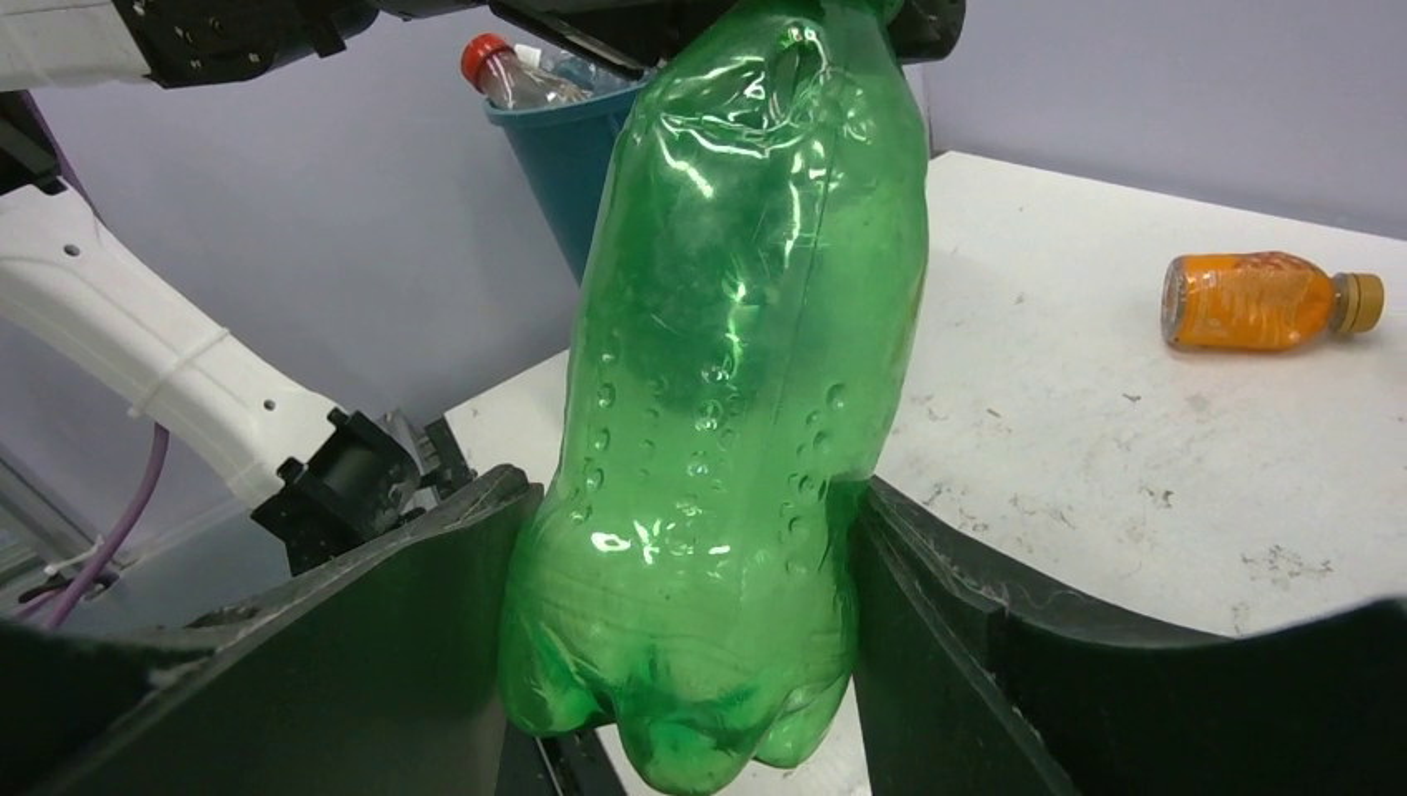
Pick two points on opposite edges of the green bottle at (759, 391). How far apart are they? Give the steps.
Actual span ≈ 5.3 cm
Edge pixels: (571, 357), (891, 416)
Span in the image = √((891 - 571)² + (416 - 357)²) = 325 px
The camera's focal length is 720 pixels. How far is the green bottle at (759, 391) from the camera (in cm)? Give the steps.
Depth = focal length × actual span / span in the image = 720 × 5.3 / 325 = 11.7 cm
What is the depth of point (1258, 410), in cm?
46.0
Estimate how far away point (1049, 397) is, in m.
0.521
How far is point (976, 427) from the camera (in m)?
0.518
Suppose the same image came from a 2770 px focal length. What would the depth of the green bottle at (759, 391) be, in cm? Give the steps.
Depth = focal length × actual span / span in the image = 2770 × 5.3 / 325 = 45.2 cm
